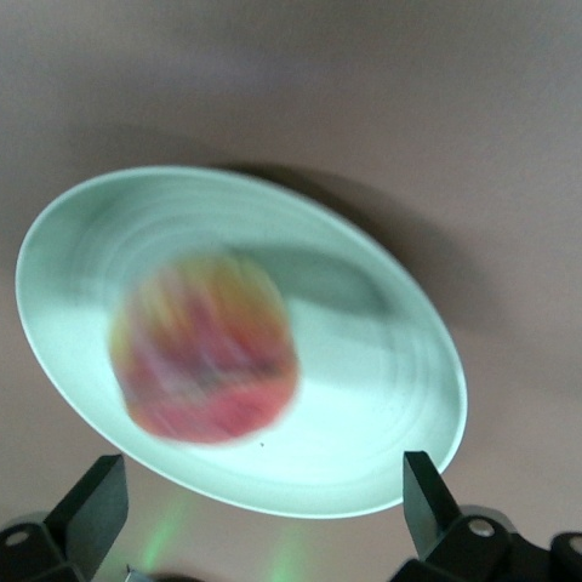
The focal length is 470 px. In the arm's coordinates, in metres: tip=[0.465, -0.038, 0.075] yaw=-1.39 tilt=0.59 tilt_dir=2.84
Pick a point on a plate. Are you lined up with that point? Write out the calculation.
Plate: at (378, 364)
Going straight down, the gripper lands at: (317, 330)
Offset right in the picture: about 0.031 m
Offset up in the picture: about -0.016 m
Picture right, in the arm's axes = (cos(yaw), sin(yaw)) = (cos(-1.39), sin(-1.39)) = (0.180, -0.984)
Picture up, in the arm's axes = (-sin(yaw), cos(yaw)) = (0.984, 0.180)
Move = offset right * picture right + offset up * picture up = 0.031 * (0.180, -0.984) + (-0.016) * (0.984, 0.180) = (-0.010, -0.033) m
Target = tip + move = (0.465, -0.038) + (-0.010, -0.033) = (0.455, -0.071) m
Length of the move = sqrt((-0.010)^2 + (-0.033)^2) = 0.034 m
Lined up (within 0.02 m)? 0.034 >= 0.02, so no
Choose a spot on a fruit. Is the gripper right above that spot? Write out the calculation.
Fruit: at (206, 352)
Going straight down, the gripper lands at: (317, 330)
Offset right in the picture: about -0.044 m
Offset up in the picture: about 0.001 m
Picture right, in the arm's axes = (cos(yaw), sin(yaw)) = (cos(-1.39), sin(-1.39)) = (0.180, -0.984)
Picture up, in the arm's axes = (-sin(yaw), cos(yaw)) = (0.984, 0.180)
Move = offset right * picture right + offset up * picture up = -0.044 * (0.180, -0.984) + 0.001 * (0.984, 0.180) = (-0.007, 0.043) m
Target = tip + move = (0.465, -0.038) + (-0.007, 0.043) = (0.458, 0.005) m
Length of the move = sqrt((-0.007)^2 + 0.043^2) = 0.044 m
Lined up (within 0.02 m)? 0.044 >= 0.02, so no
